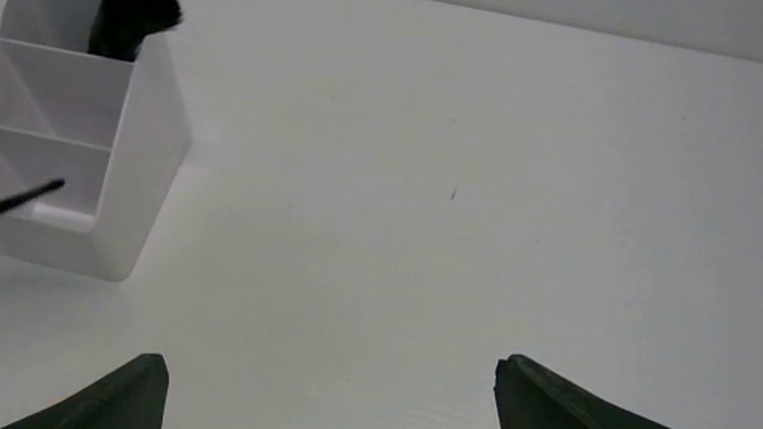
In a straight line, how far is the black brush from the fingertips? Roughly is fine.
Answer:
about 0.28 m
